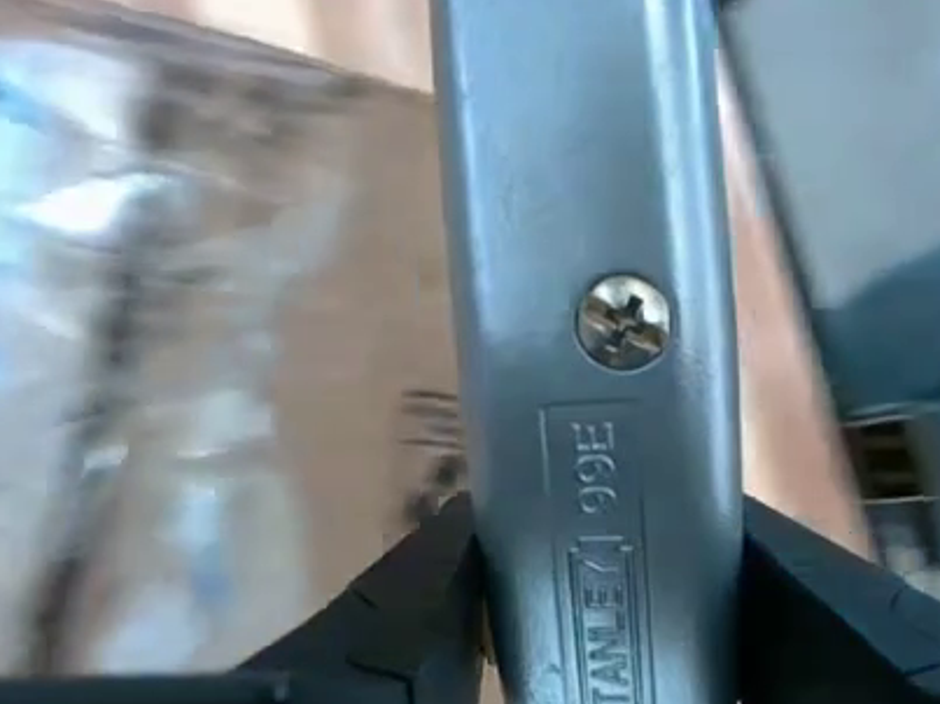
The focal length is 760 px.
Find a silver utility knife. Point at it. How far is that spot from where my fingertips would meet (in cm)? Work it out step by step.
Where the fingertips would meet: pixel (607, 533), depth ~ 11.0 cm
Silver utility knife: pixel (570, 52), depth ~ 7.1 cm
Forward = object depth - fingertip depth = 7.1 - 11.0 = -3.9 cm
Right of the fingertips ~ -0.7 cm
Down from the fingertips ~ -5.2 cm
Straight-line distance = sqrt(forward**2 + right**2 + down**2) = sqrt((-3.9)**2 + (-0.7)**2 + (-5.2)**2) = 6.5 cm
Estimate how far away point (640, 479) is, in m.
0.078
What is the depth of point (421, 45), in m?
0.352
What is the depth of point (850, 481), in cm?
40.6
